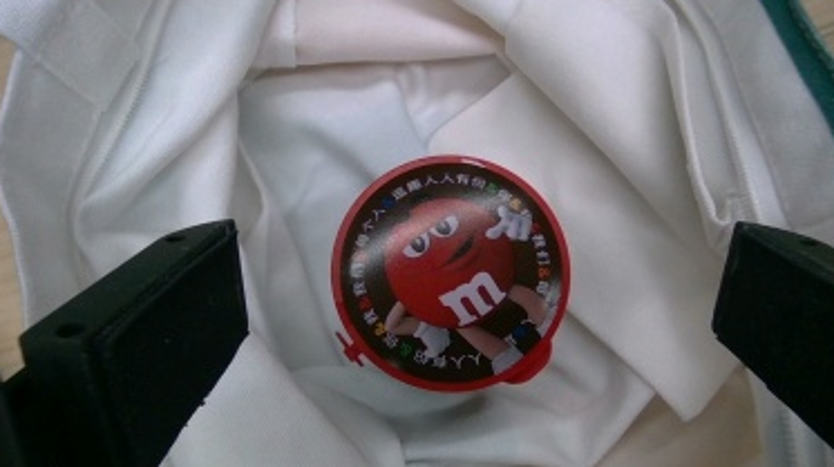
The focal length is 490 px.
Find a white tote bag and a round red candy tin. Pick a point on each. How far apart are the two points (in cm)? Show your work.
White tote bag: at (222, 92), depth ≈ 17.0 cm
Round red candy tin: at (452, 267), depth ≈ 12.8 cm
Difference across the image ≈ 9.9 cm
Depth difference = 17.0 − 12.8 = 4.2 cm
Total distance = √(difference across the image² + depth difference²) = √(9.9² + 4.2²) = 10.8 cm
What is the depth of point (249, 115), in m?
0.215
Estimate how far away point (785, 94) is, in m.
0.145
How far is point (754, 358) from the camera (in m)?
0.084
